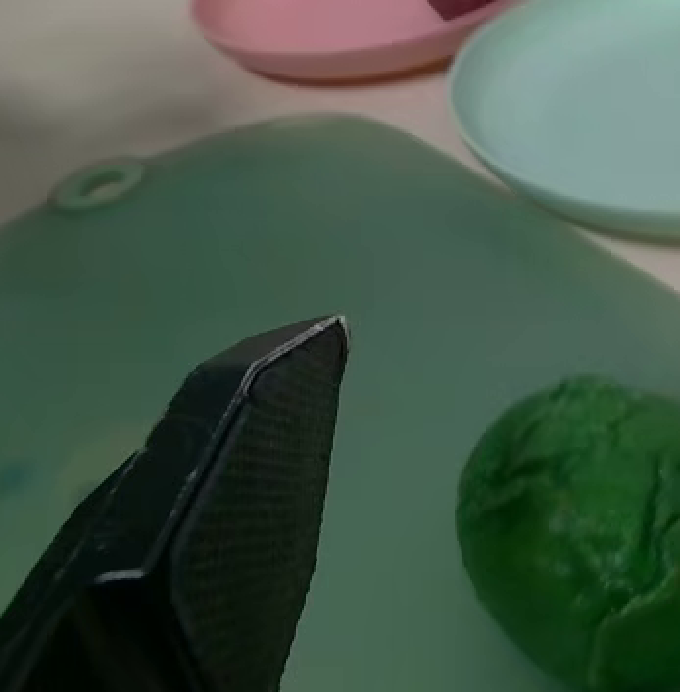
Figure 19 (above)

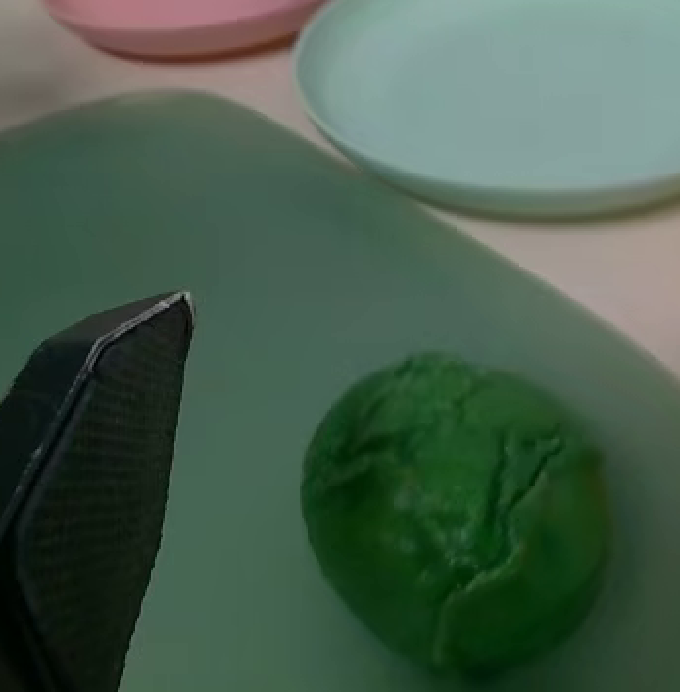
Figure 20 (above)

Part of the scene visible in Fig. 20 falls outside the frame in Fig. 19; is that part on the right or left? Right
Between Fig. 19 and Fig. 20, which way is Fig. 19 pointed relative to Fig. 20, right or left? Left
